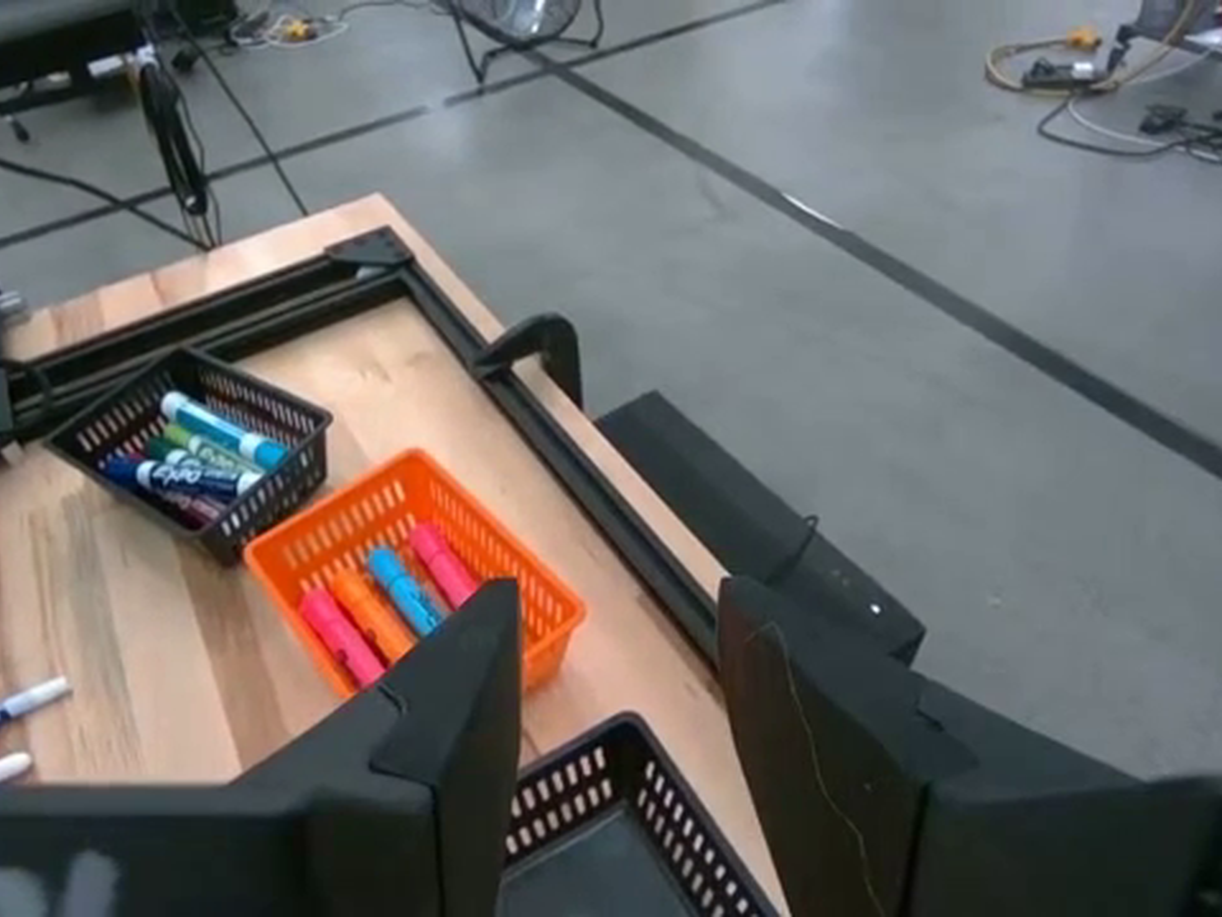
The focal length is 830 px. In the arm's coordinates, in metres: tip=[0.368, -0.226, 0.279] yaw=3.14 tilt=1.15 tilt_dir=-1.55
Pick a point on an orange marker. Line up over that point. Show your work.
Orange marker: pixel (375, 620)
Spot straight below the gripper: below the picture
Offset right in the picture ≈ -0.110 m
Offset up in the picture ≈ 0.188 m
Picture right, in the arm's axes = (cos(yaw), sin(yaw)) = (cos(3.14), sin(3.14)) = (-1.000, 0.002)
Picture up, in the arm's axes = (-sin(yaw), cos(yaw)) = (-0.002, -1.000)
Move = offset right × picture right + offset up × picture up = -0.110 × (-1.000, 0.002) + 0.188 × (-0.002, -1.000) = (0.110, -0.188) m
Goal = tip + move = (0.368, -0.226) + (0.110, -0.188) = (0.478, -0.414) m
Distance to move = √(0.110² + (-0.188)²) = 0.218 m
Lined up to begin with (within 0.02 m)? 0.218 ≥ 0.02, so no
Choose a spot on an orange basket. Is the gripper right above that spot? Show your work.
Orange basket: pixel (411, 495)
Spot straight below the gripper: below the picture
Offset right in the picture ≈ -0.097 m
Offset up in the picture ≈ 0.262 m
Picture right, in the arm's axes = (cos(yaw), sin(yaw)) = (cos(3.14), sin(3.14)) = (-1.000, 0.002)
Picture up, in the arm's axes = (-sin(yaw), cos(yaw)) = (-0.002, -1.000)
Move = offset right × picture right + offset up × picture up = -0.097 × (-1.000, 0.002) + 0.262 × (-0.002, -1.000) = (0.096, -0.262) m
Goal = tip + move = (0.368, -0.226) + (0.096, -0.262) = (0.464, -0.488) m
Distance to move = √(0.096² + (-0.262)²) = 0.279 m
Lined up (within 0.02 m)? 0.279 ≥ 0.02, so no
